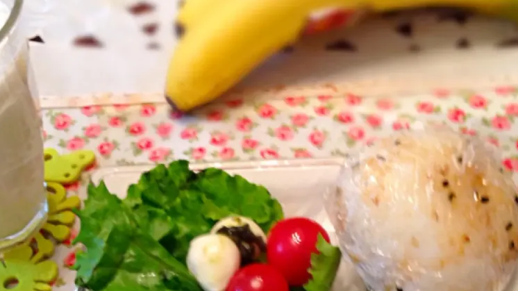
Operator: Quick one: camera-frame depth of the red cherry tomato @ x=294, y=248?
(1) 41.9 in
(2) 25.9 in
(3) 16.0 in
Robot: (3)
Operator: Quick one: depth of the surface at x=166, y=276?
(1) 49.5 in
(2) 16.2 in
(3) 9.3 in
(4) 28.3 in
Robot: (2)
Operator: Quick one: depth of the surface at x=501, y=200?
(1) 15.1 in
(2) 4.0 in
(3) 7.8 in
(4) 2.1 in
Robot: (1)
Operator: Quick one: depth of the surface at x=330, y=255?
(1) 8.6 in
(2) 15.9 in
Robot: (2)
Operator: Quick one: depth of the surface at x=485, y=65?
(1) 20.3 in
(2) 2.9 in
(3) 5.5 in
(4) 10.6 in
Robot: (1)
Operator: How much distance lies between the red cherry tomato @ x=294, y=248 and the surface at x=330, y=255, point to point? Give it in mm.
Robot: 14 mm
